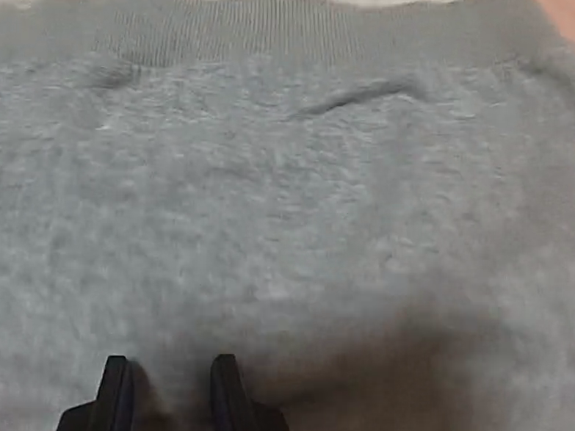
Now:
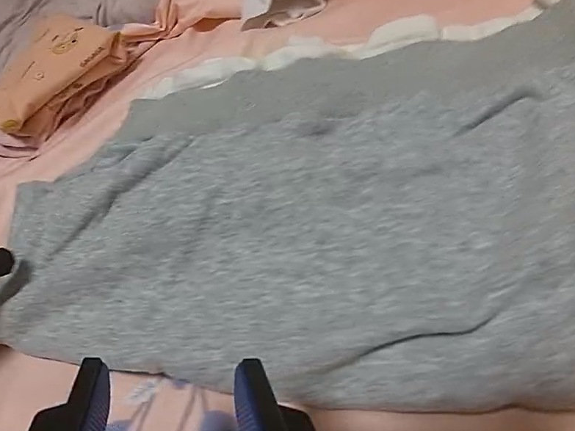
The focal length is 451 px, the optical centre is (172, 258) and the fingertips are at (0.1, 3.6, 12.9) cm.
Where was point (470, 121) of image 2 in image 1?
[316, 104]
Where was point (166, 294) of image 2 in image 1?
out of view
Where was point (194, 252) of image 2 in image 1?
out of view
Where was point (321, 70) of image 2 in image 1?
[146, 5]
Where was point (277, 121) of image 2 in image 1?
[69, 59]
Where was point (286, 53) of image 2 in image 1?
out of view
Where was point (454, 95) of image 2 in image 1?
[306, 67]
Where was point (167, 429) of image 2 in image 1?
out of view
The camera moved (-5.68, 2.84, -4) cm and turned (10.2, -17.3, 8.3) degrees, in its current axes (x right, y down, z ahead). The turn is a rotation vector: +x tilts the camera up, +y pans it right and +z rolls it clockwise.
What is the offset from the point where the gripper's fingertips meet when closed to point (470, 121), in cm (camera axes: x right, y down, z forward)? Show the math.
Same point in image 1: (316, 104)
Lens distortion: too large to triangulate
Estimated depth ≈ 18.5 cm
Right of the camera ≈ 15.1 cm
Down from the camera ≈ -6.9 cm
From the fingertips = (right, down, depth) - fingertips = (15.1, -6.9, 18.5) - (0.1, 3.6, 12.9) = (15.0, -10.5, 5.6) cm
If I closed now, would that point be between the fingertips? no
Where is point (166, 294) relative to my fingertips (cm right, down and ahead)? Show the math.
Same point in image 1: out of view, so can't triangulate
Estimated depth ≈ 22.7 cm
Right of the camera = (x - centre x) * depth / focal length = (166 - 172) * 22.7 / 451 = -0.3 cm
Down from the camera = (y - centre y) * depth / focal length = (294 - 258) * 22.7 / 451 = 1.8 cm
From the fingertips = (right, down, depth) - fingertips = (-0.3, 1.8, 22.7) - (0.1, 3.6, 12.9) = (-0.4, -1.8, 9.8) cm
If I closed now, would that point be between the fingertips? no
